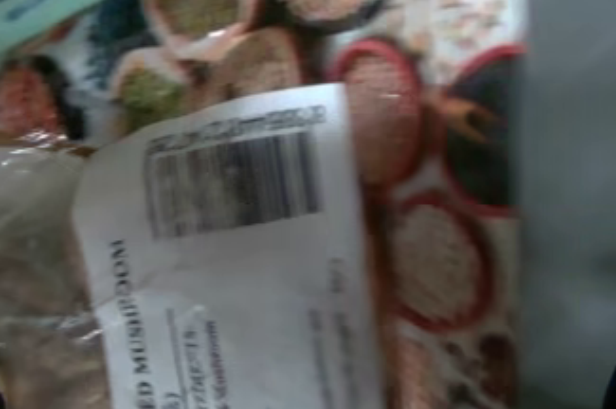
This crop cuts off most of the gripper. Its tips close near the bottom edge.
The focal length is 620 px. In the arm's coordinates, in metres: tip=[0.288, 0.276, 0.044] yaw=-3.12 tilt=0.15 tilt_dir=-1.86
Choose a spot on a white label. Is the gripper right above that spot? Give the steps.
White label: at (230, 277)
Going straight down, the gripper lands at: (261, 401)
Gap right in the picture ≈ -0.005 m
Gap up in the picture ≈ 0.020 m
Picture right, in the arm's axes = (cos(yaw), sin(yaw)) = (cos(-3.12), sin(-3.12)) = (-1.000, -0.022)
Picture up, in the arm's axes = (-sin(yaw), cos(yaw)) = (0.022, -1.000)
Move = gap right × picture right + gap up × picture up = -0.005 × (-1.000, -0.022) + 0.020 × (0.022, -1.000) = (0.005, -0.020) m
Target = tip + move = (0.288, 0.276) + (0.005, -0.020) = (0.293, 0.256) m
Distance to move = √(0.005² + (-0.020)²) = 0.021 m
Lined up (within 0.02 m)? 0.021 ≥ 0.02, so no
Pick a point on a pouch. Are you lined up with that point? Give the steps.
Pouch: at (436, 125)
Going straight down, the gripper lands at: (261, 401)
Gap right in the picture ≈ 0.027 m
Gap up in the picture ≈ 0.042 m
Picture right, in the arm's axes = (cos(yaw), sin(yaw)) = (cos(-3.12), sin(-3.12)) = (-1.000, -0.022)
Picture up, in the arm's axes = (-sin(yaw), cos(yaw)) = (0.022, -1.000)
Move = gap right × picture right + gap up × picture up = 0.027 × (-1.000, -0.022) + 0.042 × (0.022, -1.000) = (-0.026, -0.043) m
Target = tip + move = (0.288, 0.276) + (-0.026, -0.043) = (0.262, 0.233) m
Distance to move = √((-0.026)² + (-0.043)²) = 0.050 m
Lined up (within 0.02 m)? 0.050 ≥ 0.02, so no
